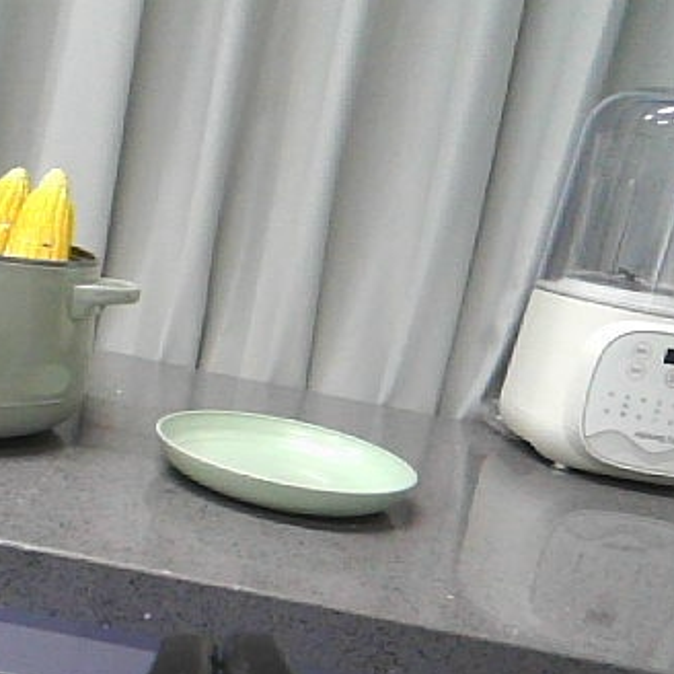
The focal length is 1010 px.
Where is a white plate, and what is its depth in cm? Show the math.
Location: (309, 467)
Edge pixels: (157, 433), (404, 494)
Size in the image = √((404 − 157)² + (494 − 433)²) = 254 px
Real size ≈ 19.3 cm
Distance from the camera = focal length × real size / size in the image = 1010 × 19.3 / 254 = 76.7 cm
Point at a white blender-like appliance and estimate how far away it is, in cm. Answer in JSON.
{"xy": [631, 354], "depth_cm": 94.2}
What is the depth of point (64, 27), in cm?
109.5
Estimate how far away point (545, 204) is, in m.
1.105
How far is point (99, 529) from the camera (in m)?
0.605
